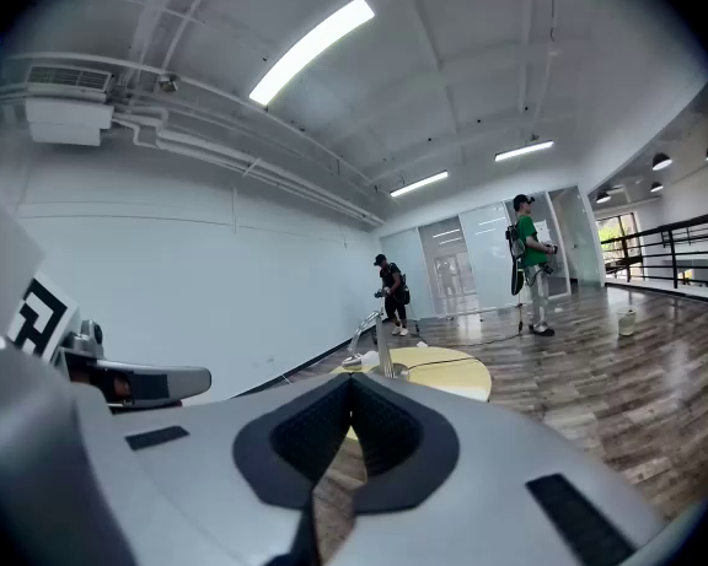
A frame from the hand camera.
Prompt: In this picture, how far from the camera is pixel (251, 260) (metres)? A rough figure will do. Reply in plain English.
Response: The scene depth at pixel (251, 260) is 2.4 meters.

Prompt: Say the depth of pixel (358, 221). Report lengths in metres. A rough figure will do. Reply in plain English.
Response: Pixel (358, 221) has a depth from the camera of 5.1 meters.

Prompt: Tell me how far into the scene pixel (305, 237) sits, measured from the camera. Report lengths in metres. A rough figure will do. Reply in plain English.
Response: The estimated depth of pixel (305, 237) from the camera is 3.3 meters.

Prompt: What's the length of the vector from pixel (298, 278) to pixel (477, 286) (metres)? A rough figure will do. Reply in plain English.
Response: distance from pixel (298, 278) to pixel (477, 286) is roughly 4.1 meters

Prompt: Do you think pixel (477, 286) or pixel (272, 244) is closer to the camera? Reply in plain English.
Response: Between pixel (477, 286) and pixel (272, 244), the one more in the foreground is pixel (272, 244).

Prompt: Next: depth of pixel (493, 313) minus depth of pixel (298, 278). Report lengths in metres. A rough figure will do. Reply in plain English.
Response: The front-to-back separation from pixel (298, 278) back to pixel (493, 313) is 0.6 meters.

